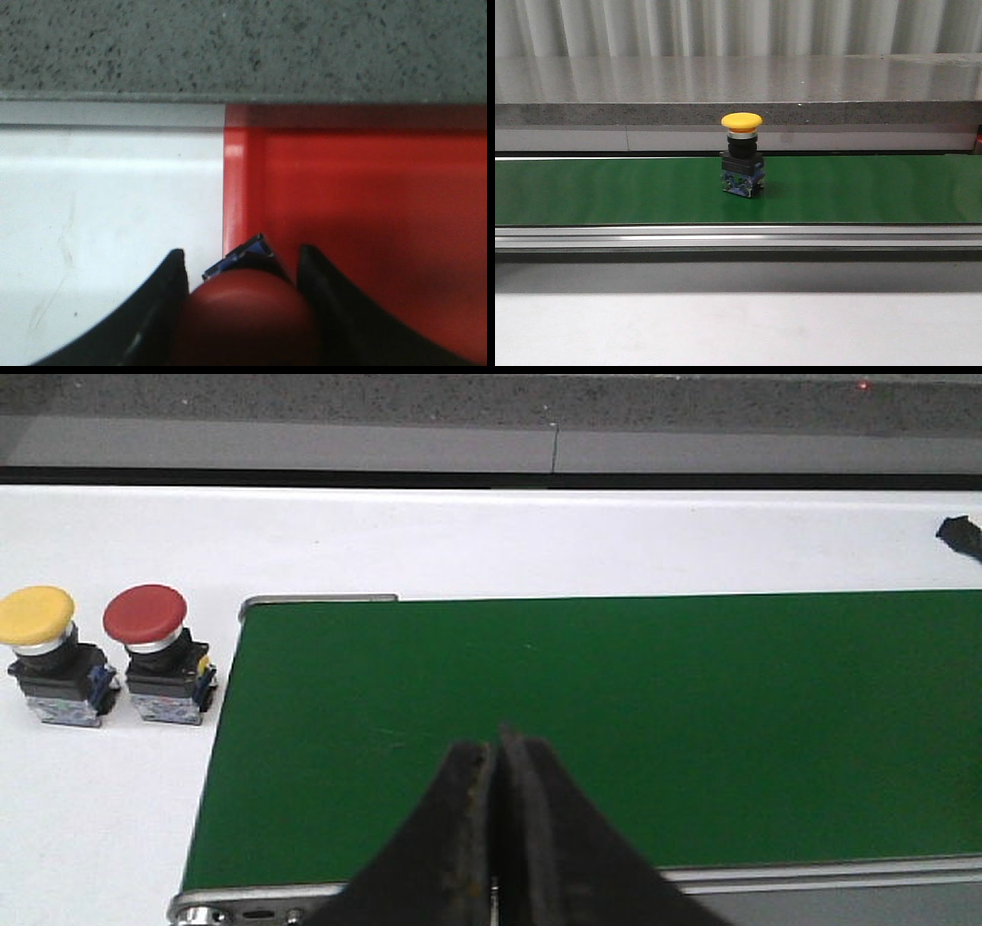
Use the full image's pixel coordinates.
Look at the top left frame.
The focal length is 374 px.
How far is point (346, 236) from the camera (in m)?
0.23
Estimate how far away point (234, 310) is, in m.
0.08
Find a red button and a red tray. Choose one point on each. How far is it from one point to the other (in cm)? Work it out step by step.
Red button: pixel (248, 317), depth ≈ 8.4 cm
Red tray: pixel (364, 206), depth ≈ 23.1 cm
Gap across the image ≈ 7.5 cm
Depth gap = 23.1 − 8.4 = 14.7 cm
Straight-line distance = √(gap across the image² + depth gap²) = √(7.5² + 14.7²) = 16.5 cm
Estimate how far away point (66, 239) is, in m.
0.24
